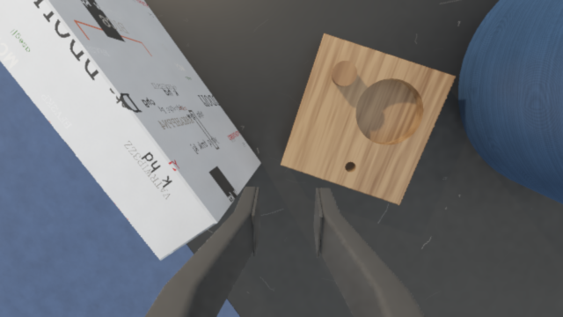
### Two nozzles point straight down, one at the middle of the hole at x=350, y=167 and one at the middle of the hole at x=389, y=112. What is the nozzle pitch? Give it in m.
0.04

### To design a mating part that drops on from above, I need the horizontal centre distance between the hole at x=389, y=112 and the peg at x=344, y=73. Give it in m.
0.04

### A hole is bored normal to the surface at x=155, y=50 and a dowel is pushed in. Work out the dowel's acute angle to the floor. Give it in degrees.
0

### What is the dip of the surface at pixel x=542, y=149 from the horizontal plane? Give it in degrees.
89

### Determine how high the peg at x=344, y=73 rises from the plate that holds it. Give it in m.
0.01

